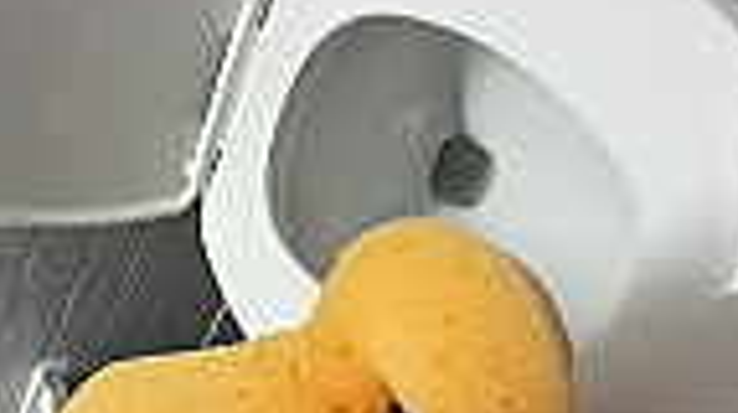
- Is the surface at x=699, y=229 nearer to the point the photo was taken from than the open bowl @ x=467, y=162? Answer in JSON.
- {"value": true}
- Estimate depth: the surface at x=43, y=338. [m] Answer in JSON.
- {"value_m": 0.823}
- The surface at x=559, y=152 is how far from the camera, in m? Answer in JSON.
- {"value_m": 0.458}
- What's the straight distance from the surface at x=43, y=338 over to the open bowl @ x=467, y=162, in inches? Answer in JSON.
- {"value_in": 32.4}
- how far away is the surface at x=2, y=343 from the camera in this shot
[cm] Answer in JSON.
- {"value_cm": 77.9}
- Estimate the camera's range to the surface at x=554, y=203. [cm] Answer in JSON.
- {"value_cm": 46.2}
